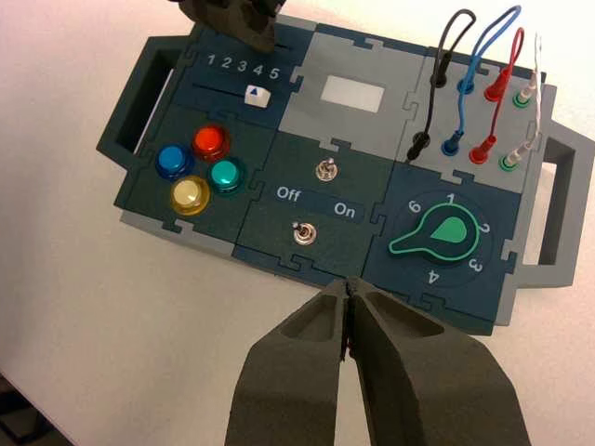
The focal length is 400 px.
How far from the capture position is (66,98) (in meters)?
0.473

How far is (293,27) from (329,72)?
58 mm

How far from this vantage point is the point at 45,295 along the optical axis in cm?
41.8

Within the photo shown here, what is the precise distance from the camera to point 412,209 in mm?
298

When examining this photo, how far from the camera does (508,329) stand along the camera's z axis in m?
0.345

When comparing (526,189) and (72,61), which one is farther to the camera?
(72,61)

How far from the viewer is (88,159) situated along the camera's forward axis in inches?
17.69

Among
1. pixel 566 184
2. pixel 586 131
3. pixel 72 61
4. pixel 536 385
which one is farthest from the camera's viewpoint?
pixel 72 61

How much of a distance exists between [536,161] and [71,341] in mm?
453

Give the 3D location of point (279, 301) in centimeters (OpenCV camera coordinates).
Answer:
(-1.6, 7.5, 38.1)

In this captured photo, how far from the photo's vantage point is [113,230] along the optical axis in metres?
0.424

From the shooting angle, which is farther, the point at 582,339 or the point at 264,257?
the point at 582,339

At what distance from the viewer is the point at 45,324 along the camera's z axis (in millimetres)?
410

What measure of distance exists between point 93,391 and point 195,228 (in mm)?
205

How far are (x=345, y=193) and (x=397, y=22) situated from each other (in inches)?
10.01

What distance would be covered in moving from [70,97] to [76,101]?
0.45 inches

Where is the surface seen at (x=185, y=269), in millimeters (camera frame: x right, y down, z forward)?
(-110, 47, 402)

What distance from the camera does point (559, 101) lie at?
39.1cm

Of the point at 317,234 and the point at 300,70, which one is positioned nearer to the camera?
the point at 317,234

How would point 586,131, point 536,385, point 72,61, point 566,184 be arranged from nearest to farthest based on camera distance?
point 566,184 < point 536,385 < point 586,131 < point 72,61

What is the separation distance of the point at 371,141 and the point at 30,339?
0.384 metres

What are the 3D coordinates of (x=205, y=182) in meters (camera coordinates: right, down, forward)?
(-0.073, -0.033, 0.325)

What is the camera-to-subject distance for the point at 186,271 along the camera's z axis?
40.2cm
